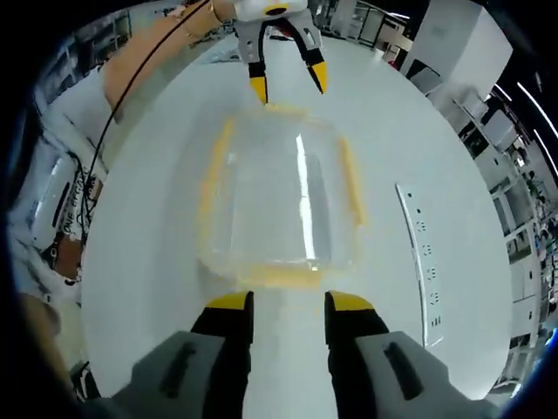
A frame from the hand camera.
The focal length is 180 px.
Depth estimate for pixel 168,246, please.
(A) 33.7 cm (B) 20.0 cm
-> (B)
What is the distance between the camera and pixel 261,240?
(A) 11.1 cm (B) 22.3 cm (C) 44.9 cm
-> (B)
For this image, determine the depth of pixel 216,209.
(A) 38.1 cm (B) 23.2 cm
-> (B)
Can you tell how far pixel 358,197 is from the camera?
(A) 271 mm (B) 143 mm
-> (A)
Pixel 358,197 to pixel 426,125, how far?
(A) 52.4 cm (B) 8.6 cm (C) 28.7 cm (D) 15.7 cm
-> (A)
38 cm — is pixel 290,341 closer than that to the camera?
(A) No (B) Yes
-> (B)
